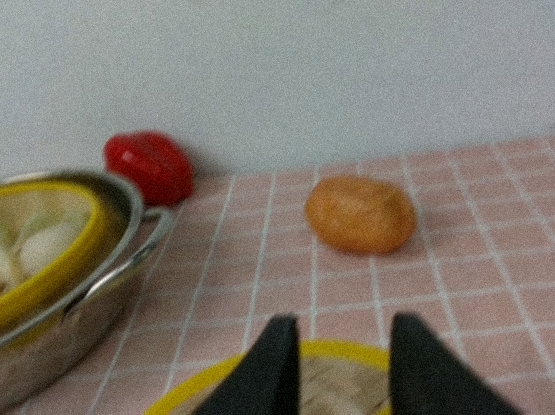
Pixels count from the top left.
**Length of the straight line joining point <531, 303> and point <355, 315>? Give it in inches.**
Best guess: 4 inches.

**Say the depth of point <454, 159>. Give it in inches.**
Roughly 20 inches from the viewpoint.

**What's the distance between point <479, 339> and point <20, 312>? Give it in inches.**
It comes to 10 inches.

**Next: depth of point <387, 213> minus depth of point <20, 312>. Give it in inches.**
Roughly 2 inches farther from the camera.

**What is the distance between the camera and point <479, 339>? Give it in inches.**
It's 12 inches away.

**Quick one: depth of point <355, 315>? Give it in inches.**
About 14 inches.

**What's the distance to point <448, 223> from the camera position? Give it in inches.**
Roughly 16 inches from the viewpoint.

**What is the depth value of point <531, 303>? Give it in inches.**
Its depth is about 12 inches.

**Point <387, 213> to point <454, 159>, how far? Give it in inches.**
Straight line: 7 inches.

